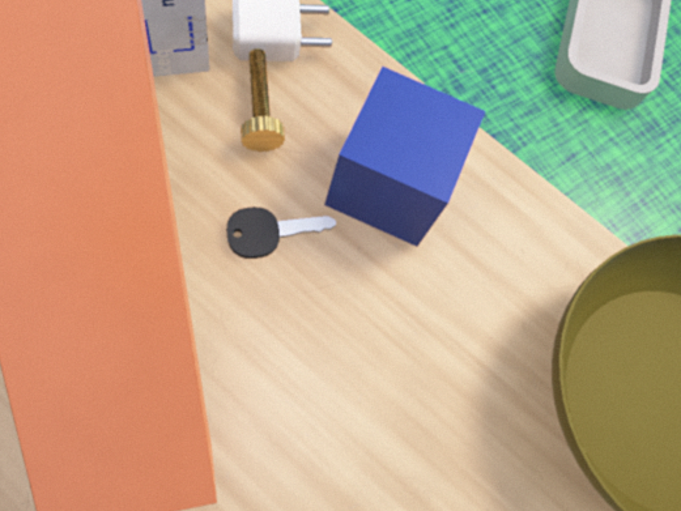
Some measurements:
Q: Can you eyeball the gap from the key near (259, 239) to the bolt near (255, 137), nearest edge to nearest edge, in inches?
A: 1.1
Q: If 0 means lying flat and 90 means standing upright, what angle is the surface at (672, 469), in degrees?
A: 0
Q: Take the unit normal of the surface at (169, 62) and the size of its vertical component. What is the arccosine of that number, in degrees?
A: 90
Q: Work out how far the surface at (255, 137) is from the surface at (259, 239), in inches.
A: 1.8
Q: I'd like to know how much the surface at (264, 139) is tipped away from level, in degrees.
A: 90
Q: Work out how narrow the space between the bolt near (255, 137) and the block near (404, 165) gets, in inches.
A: 1.1
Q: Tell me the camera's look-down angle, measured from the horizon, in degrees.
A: 68
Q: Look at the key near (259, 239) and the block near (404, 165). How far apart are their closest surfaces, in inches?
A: 0.2
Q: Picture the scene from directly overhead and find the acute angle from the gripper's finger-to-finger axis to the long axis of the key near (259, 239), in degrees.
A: 10
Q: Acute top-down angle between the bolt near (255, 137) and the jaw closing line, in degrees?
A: 85
